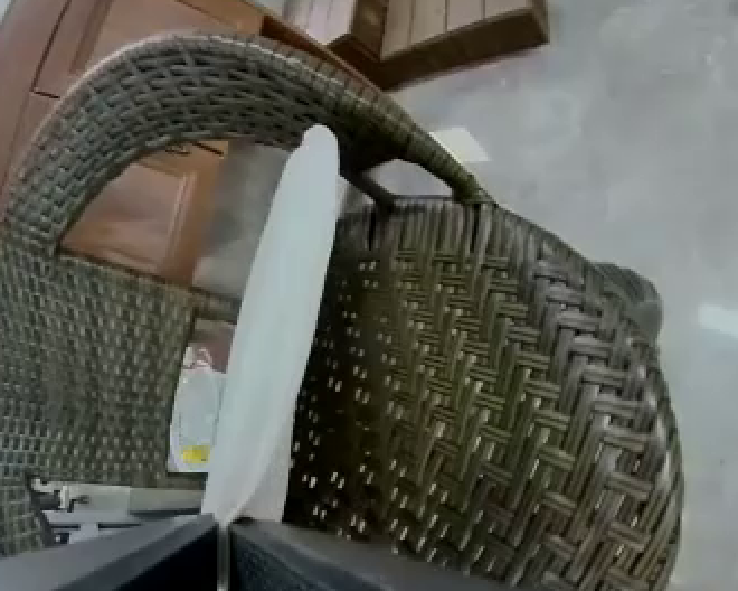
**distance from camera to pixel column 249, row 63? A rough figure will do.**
The distance from the camera to pixel column 249, row 63 is 17 cm.

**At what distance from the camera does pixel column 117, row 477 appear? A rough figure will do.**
The estimated depth of pixel column 117, row 477 from the camera is 28 cm.

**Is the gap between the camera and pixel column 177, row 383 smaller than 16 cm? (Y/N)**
N.

